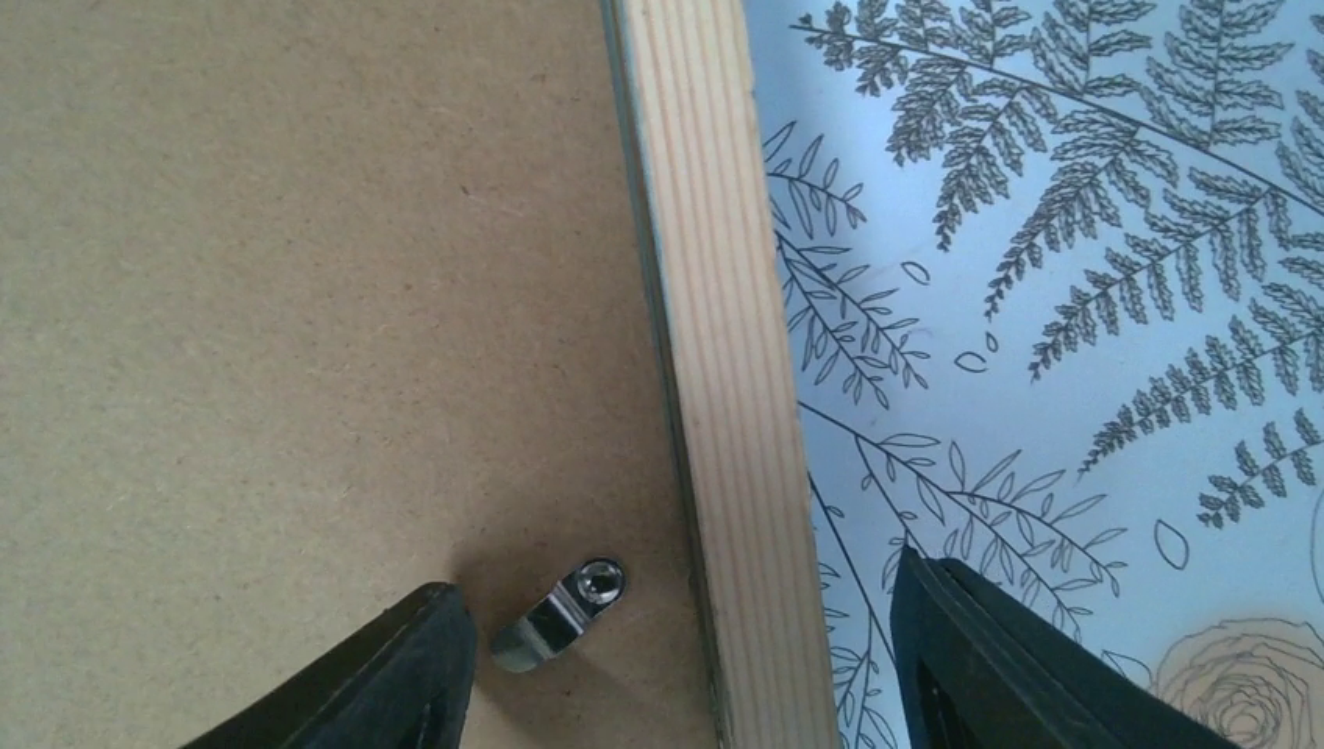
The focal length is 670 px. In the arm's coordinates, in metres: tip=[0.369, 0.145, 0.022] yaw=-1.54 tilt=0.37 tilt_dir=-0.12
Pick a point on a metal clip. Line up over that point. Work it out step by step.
Metal clip: at (548, 628)
Spot straight below the gripper: (676, 597)
Gap right in the image ~ -0.019 m
Gap up in the image ~ -0.002 m
Image right, in the arm's axes = (cos(yaw), sin(yaw)) = (cos(-1.54), sin(-1.54)) = (0.031, -1.000)
Image up, in the arm's axes = (-sin(yaw), cos(yaw)) = (1.000, 0.031)
Move = gap right * image right + gap up * image up = -0.019 * (0.031, -1.000) + (-0.002) * (1.000, 0.031) = (-0.003, 0.019) m
Target = tip + move = (0.369, 0.145) + (-0.003, 0.019) = (0.366, 0.164) m
Length of the move = sqrt((-0.003)**2 + 0.019**2) = 0.019 m
Lined up to begin with (within 0.02 m)? 0.019 < 0.02, so yes
